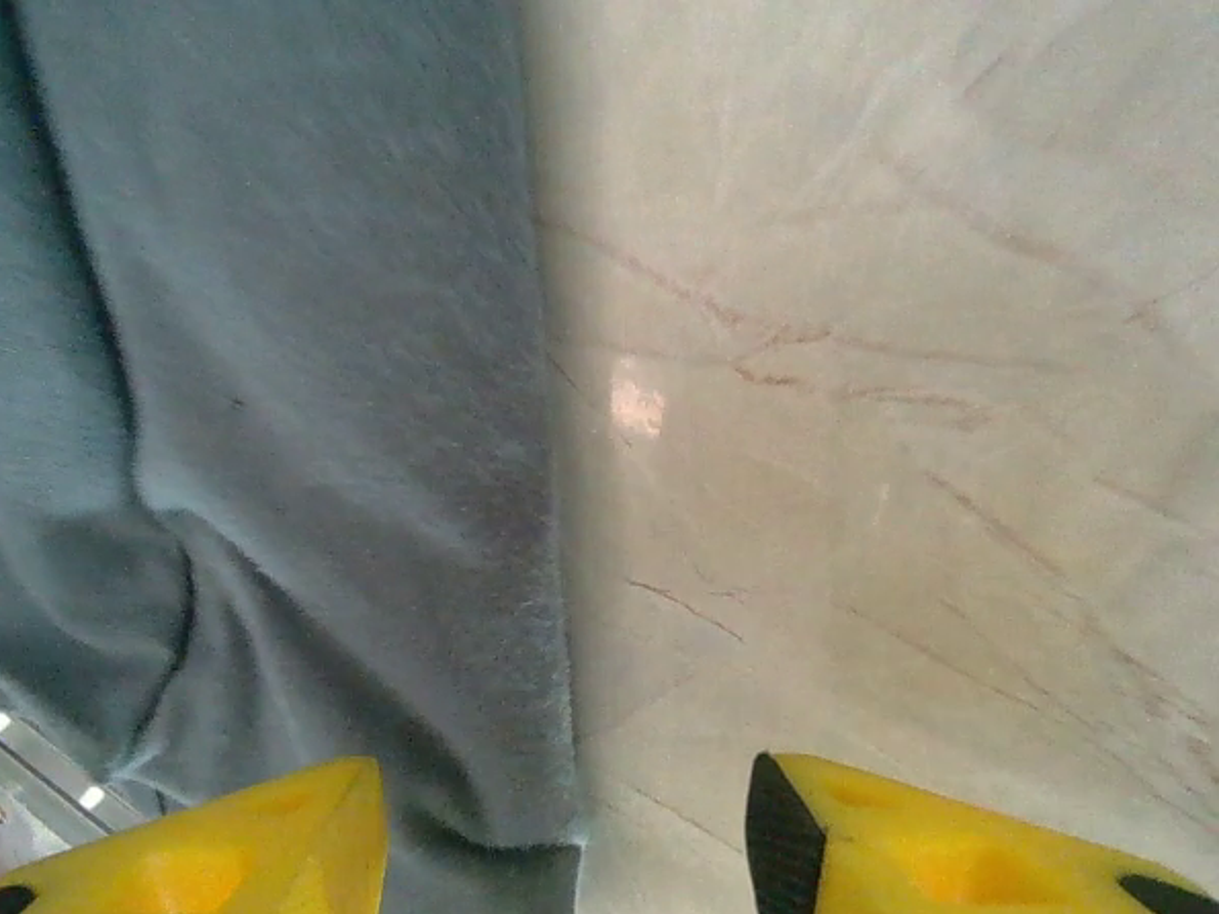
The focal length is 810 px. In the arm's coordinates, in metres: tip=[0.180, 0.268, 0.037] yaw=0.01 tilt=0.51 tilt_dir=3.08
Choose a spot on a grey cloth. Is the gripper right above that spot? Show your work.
Grey cloth: pixel (232, 501)
Where the gripper would land: (660, 667)
Gap right in the picture ≈ -0.068 m
Gap up in the picture ≈ 0.018 m
Picture right, in the arm's axes = (cos(yaw), sin(yaw)) = (cos(0.01), sin(0.01)) = (1.000, 0.010)
Picture up, in the arm's axes = (-sin(yaw), cos(yaw)) = (-0.010, 1.000)
Move = gap right * picture right + gap up * picture up = -0.068 * (1.000, 0.010) + 0.018 * (-0.010, 1.000) = (-0.068, 0.017) m
New position = tip + move = (0.180, 0.268) + (-0.068, 0.017) = (0.112, 0.285) m
Distance to move = sqrt((-0.068)^2 + 0.017^2) = 0.070 m
Lined up (within 0.02 m)? 0.070 >= 0.02, so no
